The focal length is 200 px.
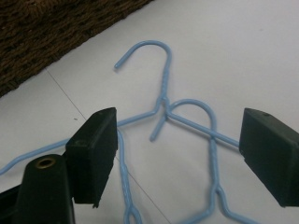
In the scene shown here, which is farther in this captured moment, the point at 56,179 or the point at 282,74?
the point at 282,74

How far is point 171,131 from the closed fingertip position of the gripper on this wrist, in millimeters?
76

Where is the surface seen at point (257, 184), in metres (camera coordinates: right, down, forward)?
(0.087, 0.059, 0.159)

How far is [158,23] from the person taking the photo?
0.250 m

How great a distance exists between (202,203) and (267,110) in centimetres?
10.5

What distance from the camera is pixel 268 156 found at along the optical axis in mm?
78

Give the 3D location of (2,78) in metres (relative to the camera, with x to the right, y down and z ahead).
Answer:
(-0.145, -0.034, 0.208)

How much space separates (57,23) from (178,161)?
0.598ft

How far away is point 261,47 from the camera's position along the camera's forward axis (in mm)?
218

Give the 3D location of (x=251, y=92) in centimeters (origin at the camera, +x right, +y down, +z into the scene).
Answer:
(10.1, -1.9, 19.5)

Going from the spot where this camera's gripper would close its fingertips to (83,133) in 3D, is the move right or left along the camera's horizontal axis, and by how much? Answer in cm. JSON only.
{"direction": "left", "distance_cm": 3.9}

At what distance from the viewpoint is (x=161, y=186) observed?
0.545ft

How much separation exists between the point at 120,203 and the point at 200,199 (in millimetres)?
64

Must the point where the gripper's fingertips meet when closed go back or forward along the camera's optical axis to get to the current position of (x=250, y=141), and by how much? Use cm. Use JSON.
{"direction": "back", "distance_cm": 2.1}

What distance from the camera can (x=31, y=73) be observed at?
0.732 feet

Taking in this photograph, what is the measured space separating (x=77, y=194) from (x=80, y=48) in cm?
20.8

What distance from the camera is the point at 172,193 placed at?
0.163 meters

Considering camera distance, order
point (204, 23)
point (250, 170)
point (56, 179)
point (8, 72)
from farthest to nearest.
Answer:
point (204, 23) → point (8, 72) → point (250, 170) → point (56, 179)

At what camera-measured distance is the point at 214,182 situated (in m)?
0.161

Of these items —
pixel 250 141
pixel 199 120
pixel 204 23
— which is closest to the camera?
pixel 250 141

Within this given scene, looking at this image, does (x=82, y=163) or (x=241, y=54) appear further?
(x=241, y=54)

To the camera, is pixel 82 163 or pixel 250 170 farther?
pixel 250 170

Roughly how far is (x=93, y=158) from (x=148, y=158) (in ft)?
0.366

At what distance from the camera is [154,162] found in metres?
0.176

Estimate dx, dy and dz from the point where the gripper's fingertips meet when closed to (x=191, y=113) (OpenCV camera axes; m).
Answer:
(0.025, -0.005, 0.081)

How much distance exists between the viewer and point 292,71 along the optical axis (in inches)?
7.90

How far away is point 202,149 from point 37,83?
186 mm
